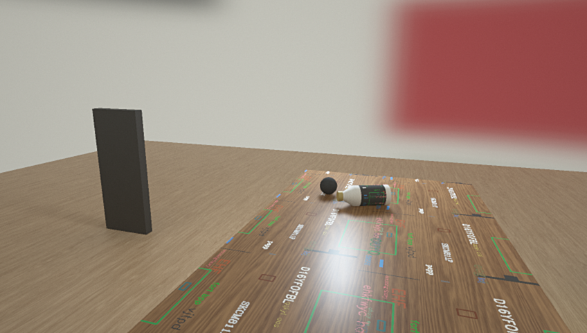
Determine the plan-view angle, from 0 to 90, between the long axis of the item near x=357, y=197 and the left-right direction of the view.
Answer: 7°
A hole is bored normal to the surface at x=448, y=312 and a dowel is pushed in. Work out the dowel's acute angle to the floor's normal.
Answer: 0°
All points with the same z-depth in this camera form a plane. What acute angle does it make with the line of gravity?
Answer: 14°
